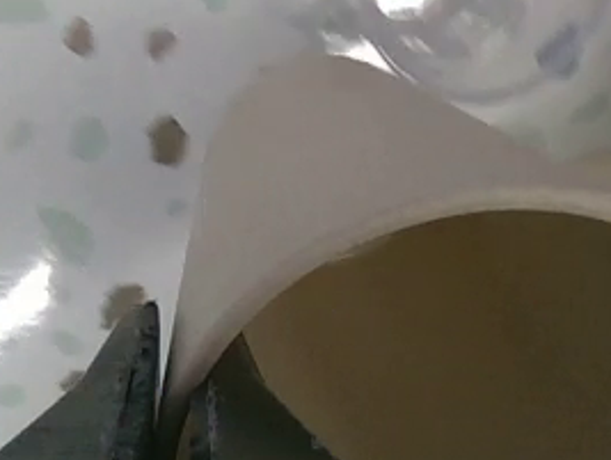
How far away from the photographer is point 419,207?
0.311 ft

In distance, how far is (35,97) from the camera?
269 mm

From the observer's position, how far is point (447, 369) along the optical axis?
185 millimetres

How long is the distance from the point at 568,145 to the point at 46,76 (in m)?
0.174

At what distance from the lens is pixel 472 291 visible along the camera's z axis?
197 mm

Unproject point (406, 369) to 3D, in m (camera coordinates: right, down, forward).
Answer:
(0.020, 0.029, 0.189)

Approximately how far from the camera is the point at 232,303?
10.1 cm

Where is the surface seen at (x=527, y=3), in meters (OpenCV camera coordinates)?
(0.071, -0.073, 0.289)

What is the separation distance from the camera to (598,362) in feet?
0.514

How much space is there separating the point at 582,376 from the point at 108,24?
17.5 centimetres

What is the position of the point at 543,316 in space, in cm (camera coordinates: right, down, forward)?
(4.5, 1.6, 17.4)

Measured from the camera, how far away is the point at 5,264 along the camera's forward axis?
11.15 inches

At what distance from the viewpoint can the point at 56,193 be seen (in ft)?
0.916

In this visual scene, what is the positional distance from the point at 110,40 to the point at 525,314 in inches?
6.08

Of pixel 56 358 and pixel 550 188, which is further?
pixel 56 358

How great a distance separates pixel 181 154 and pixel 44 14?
2.39 inches

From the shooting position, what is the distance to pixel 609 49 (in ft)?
0.981

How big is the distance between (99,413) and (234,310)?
0.060 feet

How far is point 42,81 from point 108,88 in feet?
0.067
